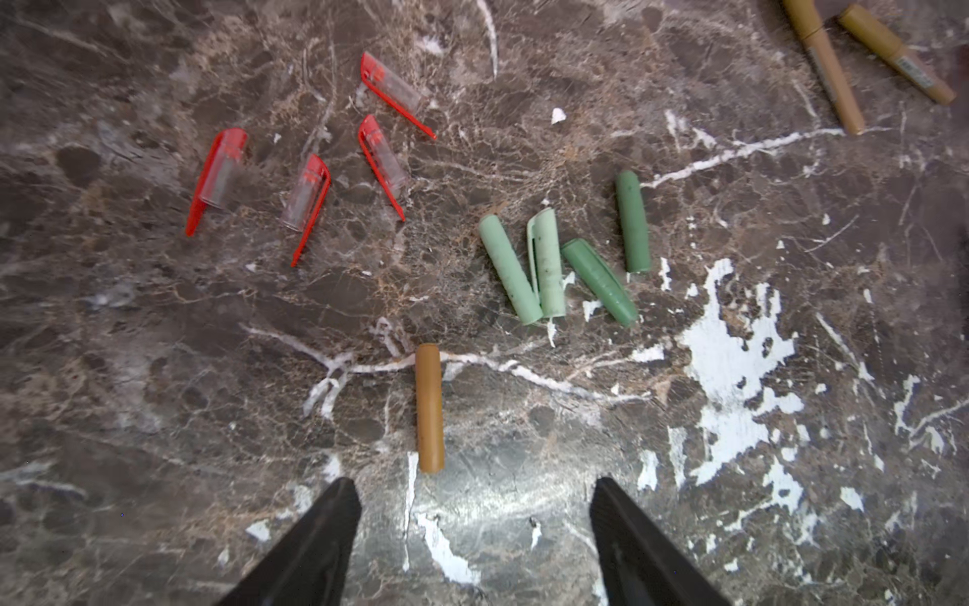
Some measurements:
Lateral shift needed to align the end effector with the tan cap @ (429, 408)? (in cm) left: 1.9
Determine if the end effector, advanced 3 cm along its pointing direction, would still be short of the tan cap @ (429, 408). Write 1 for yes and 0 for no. 1
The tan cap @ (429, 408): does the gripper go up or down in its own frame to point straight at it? down
